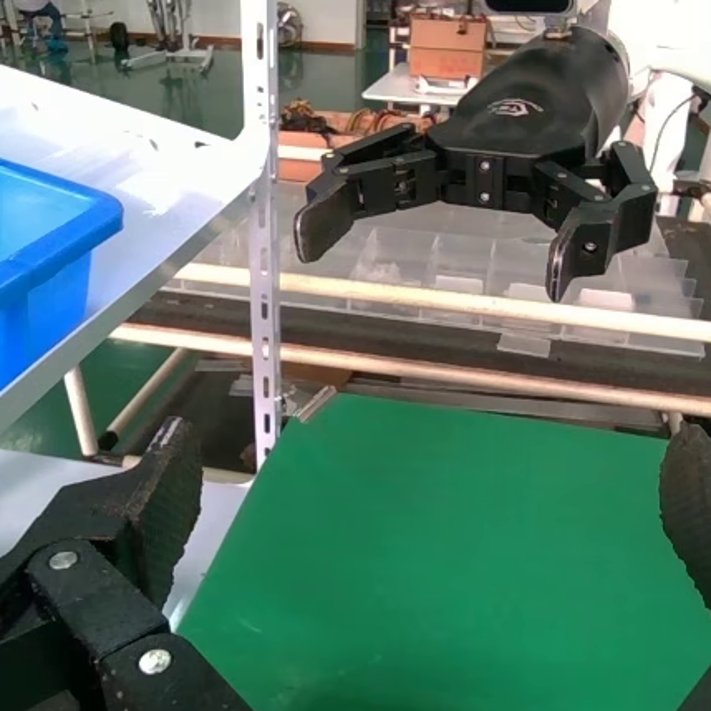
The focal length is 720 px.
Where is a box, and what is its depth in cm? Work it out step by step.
Position in the image: (444, 37)
Edge pixels: (410, 46), (484, 48)
Size in pixels = √((484 - 410)² + (48 - 46)²) = 74 px
Actual size ≈ 27.1 cm
Distance = focal length × actual size / size in pixels = 720 × 27.1 / 74 = 263.7 cm
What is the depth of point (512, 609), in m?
0.595
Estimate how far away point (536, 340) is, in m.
1.031
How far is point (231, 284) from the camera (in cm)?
105.5
